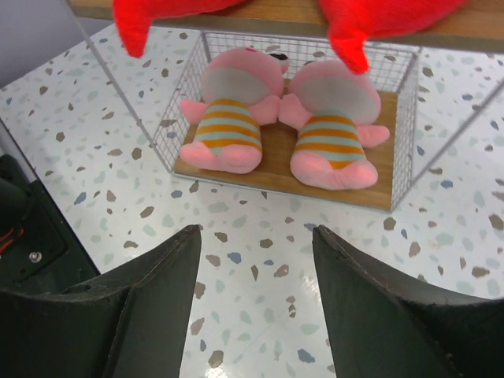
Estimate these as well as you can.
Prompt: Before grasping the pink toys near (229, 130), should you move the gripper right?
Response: no

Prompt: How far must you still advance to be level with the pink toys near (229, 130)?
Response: about 208 mm

